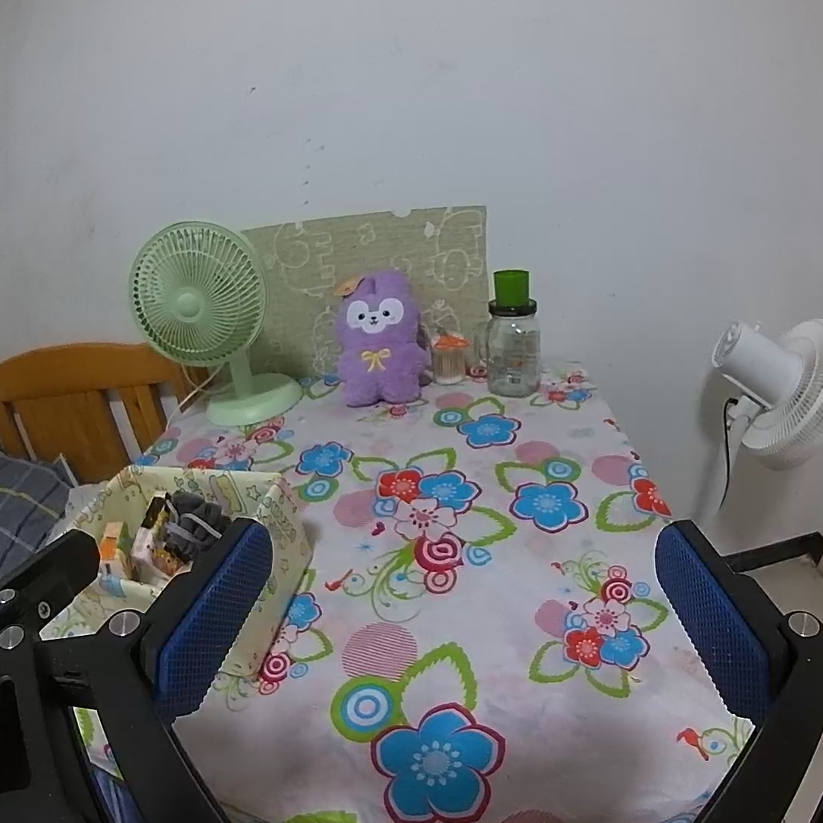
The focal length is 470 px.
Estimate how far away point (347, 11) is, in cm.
57.5
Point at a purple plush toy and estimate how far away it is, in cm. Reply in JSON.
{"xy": [383, 361], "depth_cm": 69.4}
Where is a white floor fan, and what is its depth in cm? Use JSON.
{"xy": [796, 386], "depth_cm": 65.1}
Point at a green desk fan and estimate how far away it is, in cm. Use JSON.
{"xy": [194, 280], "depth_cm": 54.2}
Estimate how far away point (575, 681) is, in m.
0.28
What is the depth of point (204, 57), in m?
0.58
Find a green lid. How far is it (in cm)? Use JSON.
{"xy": [510, 283], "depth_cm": 65.1}
